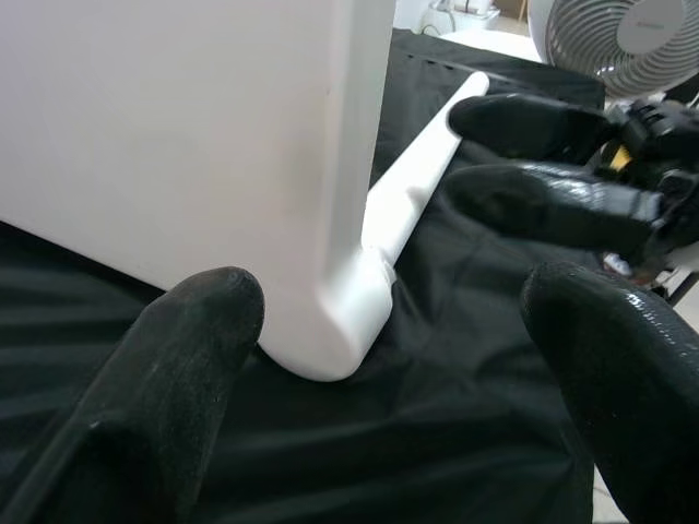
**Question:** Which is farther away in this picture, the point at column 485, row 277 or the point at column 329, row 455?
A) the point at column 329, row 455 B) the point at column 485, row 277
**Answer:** B)

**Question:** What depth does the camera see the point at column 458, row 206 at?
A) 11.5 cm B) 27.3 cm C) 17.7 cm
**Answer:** C)

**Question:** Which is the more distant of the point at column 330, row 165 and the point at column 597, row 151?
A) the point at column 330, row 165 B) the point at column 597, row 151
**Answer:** B)

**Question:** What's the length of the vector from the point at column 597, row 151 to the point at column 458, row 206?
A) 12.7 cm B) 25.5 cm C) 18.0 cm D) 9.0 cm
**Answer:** D)

